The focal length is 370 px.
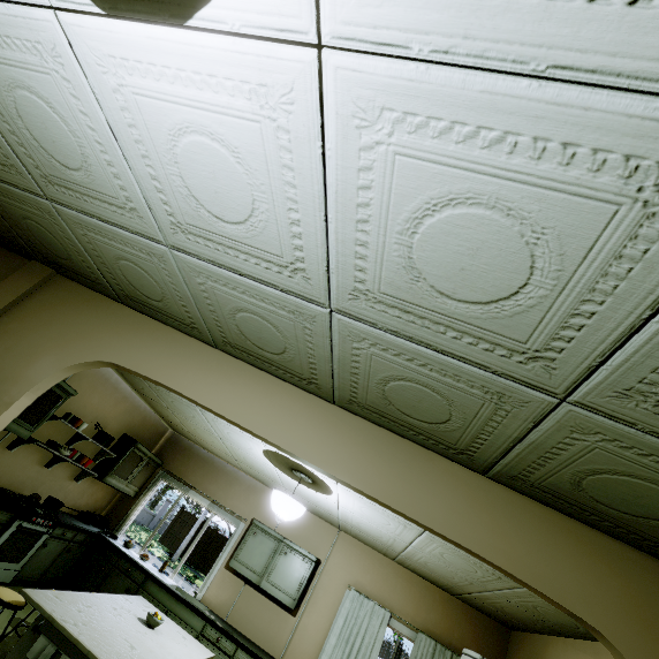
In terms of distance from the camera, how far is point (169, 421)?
6.69m

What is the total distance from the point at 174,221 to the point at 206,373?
124 centimetres

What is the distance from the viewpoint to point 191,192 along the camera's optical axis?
157 centimetres

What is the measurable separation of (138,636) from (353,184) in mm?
4263

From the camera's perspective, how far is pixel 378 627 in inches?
218

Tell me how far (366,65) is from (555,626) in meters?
5.50

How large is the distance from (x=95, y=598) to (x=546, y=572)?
13.0 ft

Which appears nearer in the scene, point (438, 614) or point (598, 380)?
point (598, 380)

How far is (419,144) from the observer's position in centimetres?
96

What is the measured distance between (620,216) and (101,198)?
2.24 meters

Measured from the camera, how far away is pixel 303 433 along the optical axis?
94.0 inches

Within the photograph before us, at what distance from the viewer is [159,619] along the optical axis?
370 cm

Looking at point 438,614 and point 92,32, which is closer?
point 92,32

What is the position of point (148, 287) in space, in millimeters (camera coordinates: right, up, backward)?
(-1262, 292, -2560)

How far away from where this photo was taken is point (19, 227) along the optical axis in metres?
2.95

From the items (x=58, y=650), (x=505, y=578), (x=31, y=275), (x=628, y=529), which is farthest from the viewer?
(x=505, y=578)

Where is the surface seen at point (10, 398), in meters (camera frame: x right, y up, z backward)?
(-2.26, -0.49, -2.60)

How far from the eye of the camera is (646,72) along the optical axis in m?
0.68

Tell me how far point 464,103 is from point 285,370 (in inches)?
74.8

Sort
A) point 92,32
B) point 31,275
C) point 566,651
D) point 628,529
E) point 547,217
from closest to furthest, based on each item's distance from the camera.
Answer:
point 547,217, point 92,32, point 628,529, point 31,275, point 566,651

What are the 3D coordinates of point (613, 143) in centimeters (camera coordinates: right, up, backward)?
(59, 39, -77)

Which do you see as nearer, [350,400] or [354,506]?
[350,400]

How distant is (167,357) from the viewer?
2776 mm
